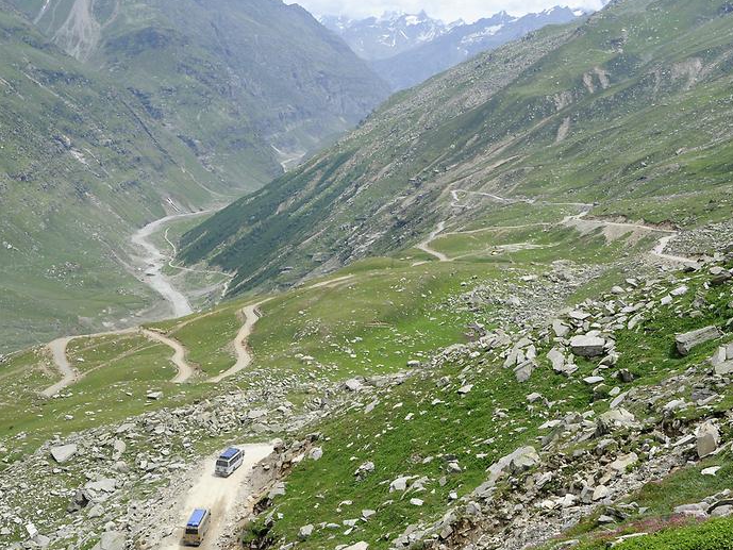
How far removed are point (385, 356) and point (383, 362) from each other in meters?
1.57

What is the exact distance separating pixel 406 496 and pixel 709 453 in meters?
16.1

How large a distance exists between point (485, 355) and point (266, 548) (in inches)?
838

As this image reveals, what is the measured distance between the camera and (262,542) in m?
38.2

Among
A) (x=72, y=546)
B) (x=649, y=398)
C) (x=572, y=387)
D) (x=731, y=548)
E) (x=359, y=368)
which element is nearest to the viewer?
(x=731, y=548)

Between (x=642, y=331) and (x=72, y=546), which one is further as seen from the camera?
(x=72, y=546)

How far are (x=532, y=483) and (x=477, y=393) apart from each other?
12840 millimetres

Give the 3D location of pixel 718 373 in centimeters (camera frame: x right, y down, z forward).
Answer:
(1638, 463, 2708)

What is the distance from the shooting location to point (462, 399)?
39.7 metres

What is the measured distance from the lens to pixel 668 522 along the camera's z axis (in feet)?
59.8

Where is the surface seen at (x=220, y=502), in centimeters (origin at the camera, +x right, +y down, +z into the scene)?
(-1192, 1865, 4682)

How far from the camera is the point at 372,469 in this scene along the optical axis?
38.1m

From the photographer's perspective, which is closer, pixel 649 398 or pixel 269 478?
pixel 649 398

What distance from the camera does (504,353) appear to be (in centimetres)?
4285

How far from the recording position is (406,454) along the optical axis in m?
37.3

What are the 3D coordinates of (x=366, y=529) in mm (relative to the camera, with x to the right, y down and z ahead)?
(-7, 14400, 32506)

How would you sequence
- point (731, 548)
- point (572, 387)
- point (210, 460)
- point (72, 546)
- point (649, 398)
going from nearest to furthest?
1. point (731, 548)
2. point (649, 398)
3. point (572, 387)
4. point (72, 546)
5. point (210, 460)

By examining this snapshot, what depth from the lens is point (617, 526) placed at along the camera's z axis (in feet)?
65.8

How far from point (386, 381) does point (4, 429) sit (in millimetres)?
55379

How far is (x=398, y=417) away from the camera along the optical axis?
1701 inches

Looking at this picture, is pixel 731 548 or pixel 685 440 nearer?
pixel 731 548

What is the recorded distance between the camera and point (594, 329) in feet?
128

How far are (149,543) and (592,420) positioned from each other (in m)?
33.3
